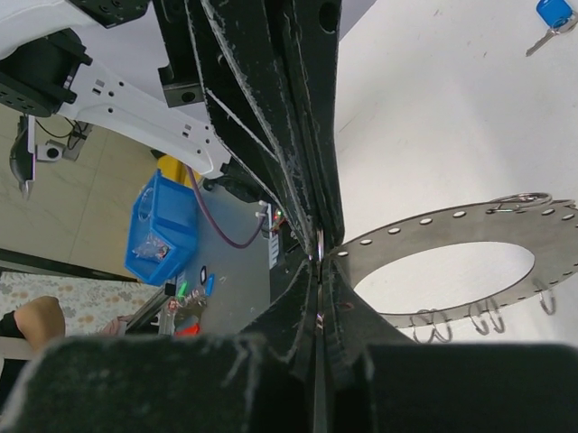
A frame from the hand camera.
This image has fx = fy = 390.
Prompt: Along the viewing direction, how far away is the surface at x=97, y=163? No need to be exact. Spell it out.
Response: One hundred twenty-three inches

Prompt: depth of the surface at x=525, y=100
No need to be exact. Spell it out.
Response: Fourteen inches

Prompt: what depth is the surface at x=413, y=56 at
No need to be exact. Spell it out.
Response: Twenty-one inches

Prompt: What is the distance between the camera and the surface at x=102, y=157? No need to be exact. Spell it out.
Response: One hundred twenty-five inches

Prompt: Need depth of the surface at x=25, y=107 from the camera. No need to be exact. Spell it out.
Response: Seventeen inches

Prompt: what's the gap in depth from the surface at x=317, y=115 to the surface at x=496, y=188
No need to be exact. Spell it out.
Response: Nine inches

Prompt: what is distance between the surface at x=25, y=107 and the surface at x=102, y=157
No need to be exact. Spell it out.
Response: One hundred eighteen inches

